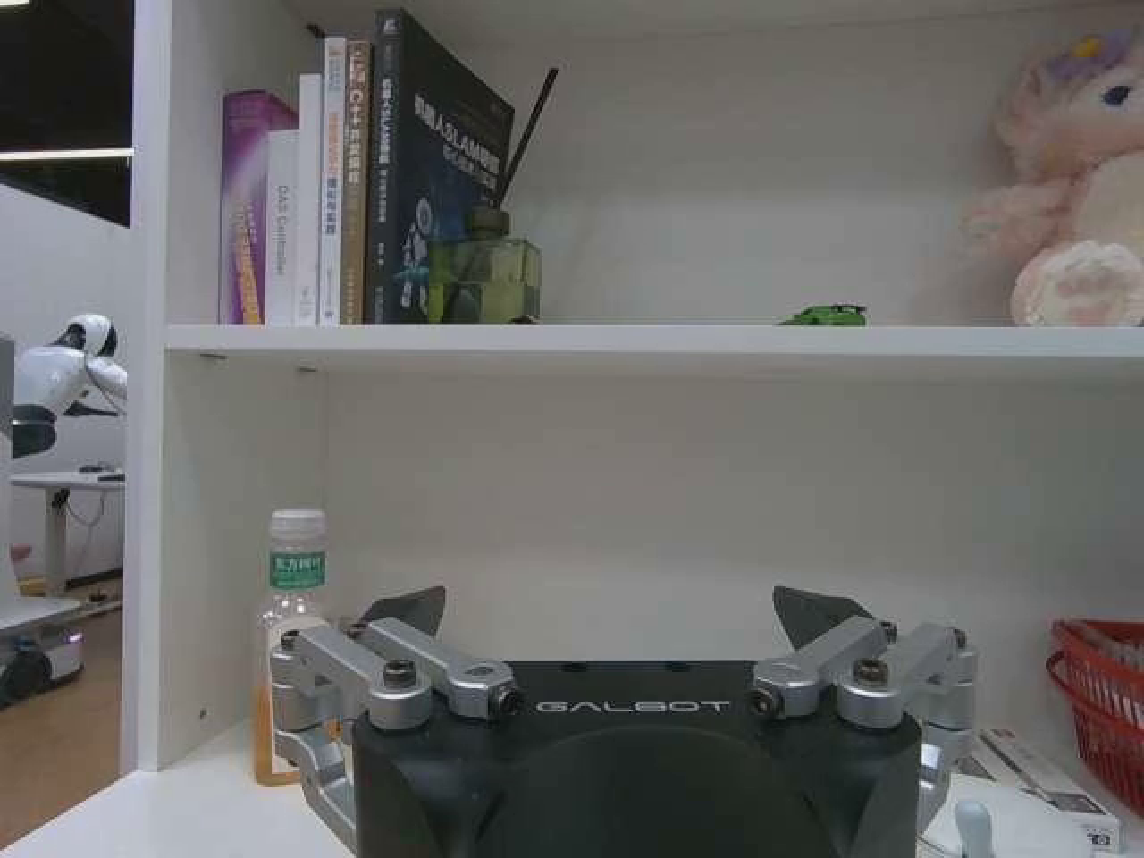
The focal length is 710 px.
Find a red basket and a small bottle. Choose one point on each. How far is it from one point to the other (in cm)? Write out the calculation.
Red basket: pixel (1101, 687), depth: about 53.8 cm
Small bottle: pixel (487, 272), depth: about 60.1 cm
Gap across the image: about 58.3 cm
Depth gap = 60.1 - 53.8 = 6.3 cm
Distance = sqrt(gap across the image^2 + depth gap^2) = sqrt(58.3^2 + 6.3^2) = 58.6 cm
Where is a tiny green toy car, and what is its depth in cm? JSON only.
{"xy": [841, 311], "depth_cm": 49.4}
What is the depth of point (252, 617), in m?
0.65
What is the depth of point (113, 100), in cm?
623.8
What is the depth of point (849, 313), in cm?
49.1
